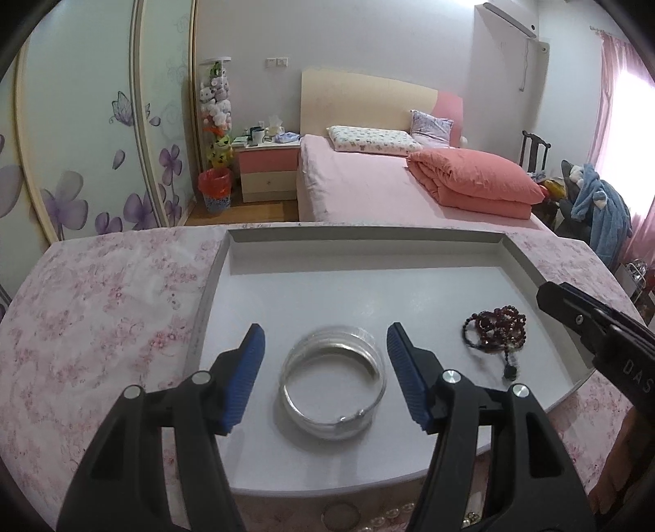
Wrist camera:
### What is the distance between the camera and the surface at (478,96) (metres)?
1.72m

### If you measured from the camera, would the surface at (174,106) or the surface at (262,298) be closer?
the surface at (262,298)

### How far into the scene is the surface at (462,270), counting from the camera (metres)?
0.25m

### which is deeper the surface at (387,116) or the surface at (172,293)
the surface at (387,116)

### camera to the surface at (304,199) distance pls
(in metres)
1.33m

